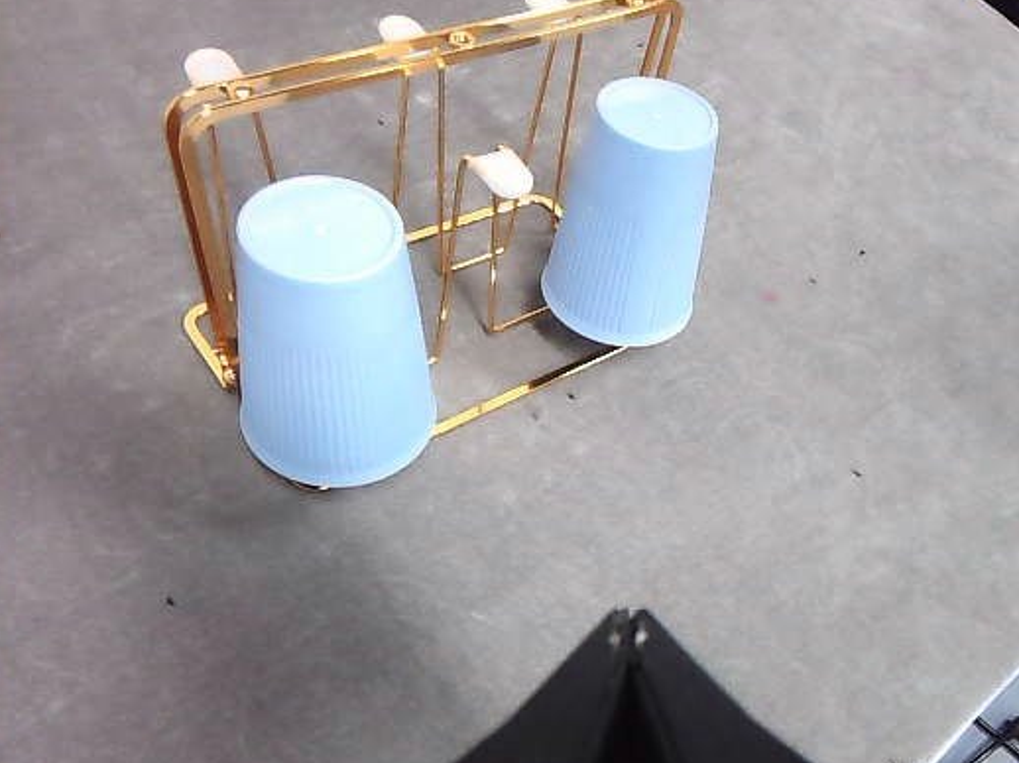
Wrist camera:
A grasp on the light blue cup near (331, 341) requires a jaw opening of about 68 mm.
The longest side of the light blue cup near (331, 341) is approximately 128 mm.
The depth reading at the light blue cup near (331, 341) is 327 mm.
